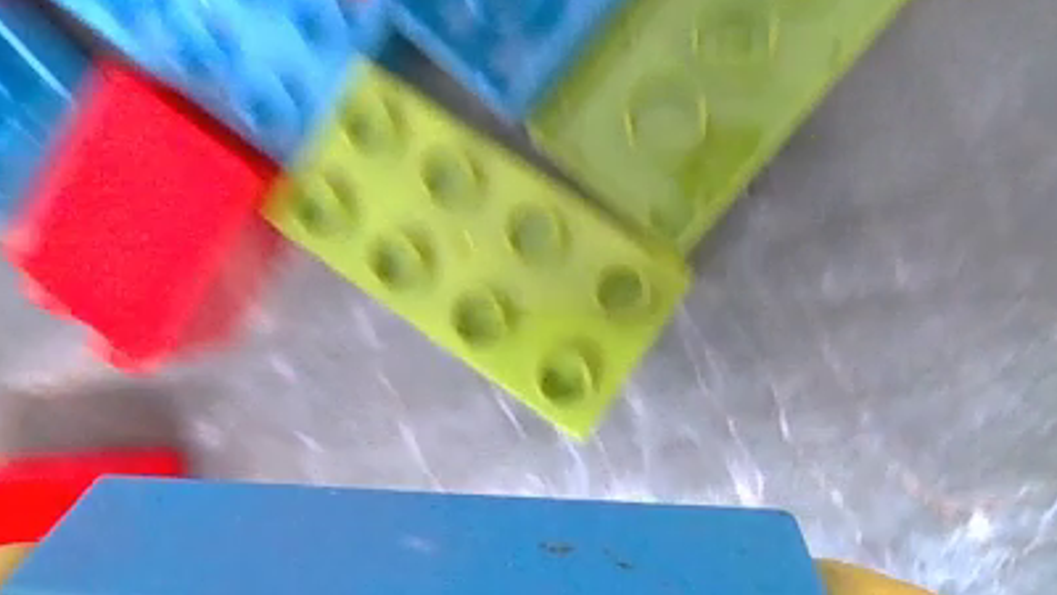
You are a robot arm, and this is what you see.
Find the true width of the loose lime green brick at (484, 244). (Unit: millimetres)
32 millimetres.
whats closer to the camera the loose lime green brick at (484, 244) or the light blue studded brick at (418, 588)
The light blue studded brick.
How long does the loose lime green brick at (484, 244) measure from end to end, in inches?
2.4 inches.
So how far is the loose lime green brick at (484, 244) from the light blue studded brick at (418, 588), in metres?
0.096 metres.
